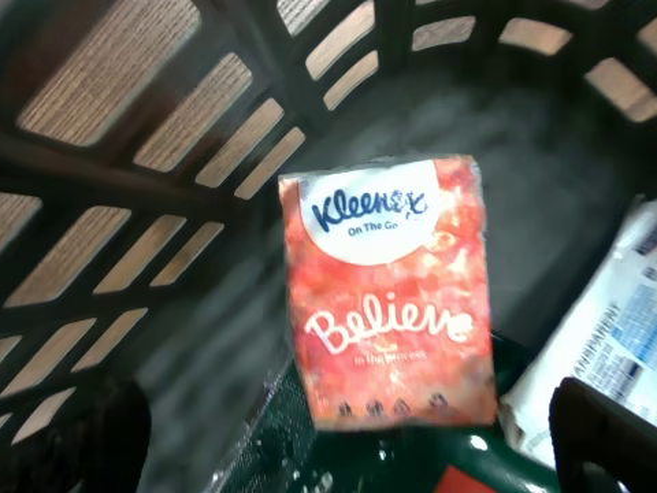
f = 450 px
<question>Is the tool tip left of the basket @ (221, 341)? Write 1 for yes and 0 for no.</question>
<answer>0</answer>
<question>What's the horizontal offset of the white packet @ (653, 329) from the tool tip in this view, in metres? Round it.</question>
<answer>0.09 to the right</answer>
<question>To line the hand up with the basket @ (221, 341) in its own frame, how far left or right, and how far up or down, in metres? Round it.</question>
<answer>0.04 to the left; 0.02 down</answer>
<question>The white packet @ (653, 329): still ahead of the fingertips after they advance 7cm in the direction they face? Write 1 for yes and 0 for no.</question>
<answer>0</answer>
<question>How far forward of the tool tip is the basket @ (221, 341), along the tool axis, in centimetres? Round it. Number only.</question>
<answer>5</answer>
